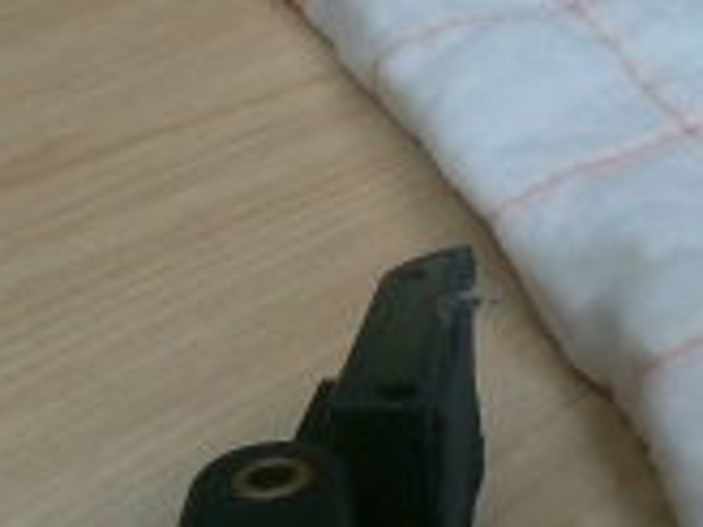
1. Guess how far the spot at pixel (550, 280) is from the lens. No need to be exact. Use a full sentence.
Relative to the camera, the spot at pixel (550, 280) sits at a depth of 0.15m.
2. Find the distance between the spot at pixel (550, 280) and the spot at pixel (23, 212). No need to be exact. Use a full sentence.
The actual distance between the spot at pixel (550, 280) and the spot at pixel (23, 212) is close to 0.10m.
3. What depth would a depth sensor at the camera report for the spot at pixel (285, 340)? No need to be exact. Use a full sentence.
The camera sees the spot at pixel (285, 340) at a depth of 0.17m.
4. Is the spot at pixel (679, 507) farther from the camera than the spot at pixel (79, 113)? (Y/N)
N
